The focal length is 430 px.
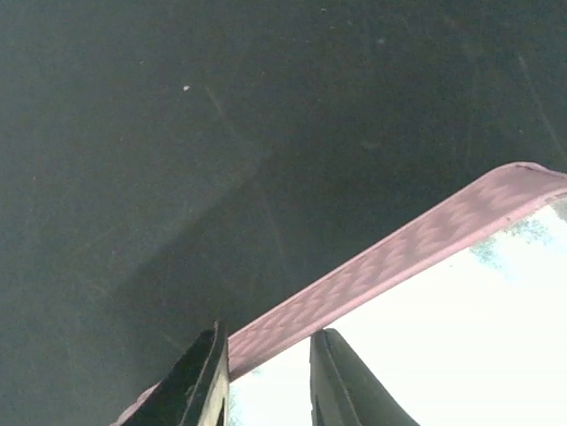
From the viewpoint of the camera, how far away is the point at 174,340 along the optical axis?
15.9cm

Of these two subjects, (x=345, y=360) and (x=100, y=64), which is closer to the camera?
(x=345, y=360)

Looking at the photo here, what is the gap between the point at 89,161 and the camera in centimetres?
15.8

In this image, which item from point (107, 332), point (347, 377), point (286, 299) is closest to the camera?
point (347, 377)

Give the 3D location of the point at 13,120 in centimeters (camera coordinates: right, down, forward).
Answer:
(-11.0, -3.8, 16.6)

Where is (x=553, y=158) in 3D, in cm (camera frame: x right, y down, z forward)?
(7.2, -1.5, 11.7)

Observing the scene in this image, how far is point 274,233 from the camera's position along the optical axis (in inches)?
5.57

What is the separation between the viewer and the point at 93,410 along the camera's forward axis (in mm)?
176

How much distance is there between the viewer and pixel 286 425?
0.485ft

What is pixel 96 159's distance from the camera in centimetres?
15.7

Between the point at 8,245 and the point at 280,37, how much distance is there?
144 millimetres

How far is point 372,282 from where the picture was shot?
109 millimetres

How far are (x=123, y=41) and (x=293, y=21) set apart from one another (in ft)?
0.205

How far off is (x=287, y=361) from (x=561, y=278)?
0.083 meters

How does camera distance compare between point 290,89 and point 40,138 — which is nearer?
point 290,89

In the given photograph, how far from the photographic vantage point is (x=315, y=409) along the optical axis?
0.294ft

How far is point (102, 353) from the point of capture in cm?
17.0

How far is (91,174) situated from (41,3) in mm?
68

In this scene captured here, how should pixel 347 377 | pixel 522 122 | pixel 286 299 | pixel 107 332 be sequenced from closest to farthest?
pixel 347 377
pixel 522 122
pixel 286 299
pixel 107 332

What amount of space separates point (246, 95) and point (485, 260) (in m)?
0.087

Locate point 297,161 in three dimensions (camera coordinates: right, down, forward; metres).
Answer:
(0.004, -0.016, 0.136)

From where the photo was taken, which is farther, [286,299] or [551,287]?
[286,299]

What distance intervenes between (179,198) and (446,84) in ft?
0.305
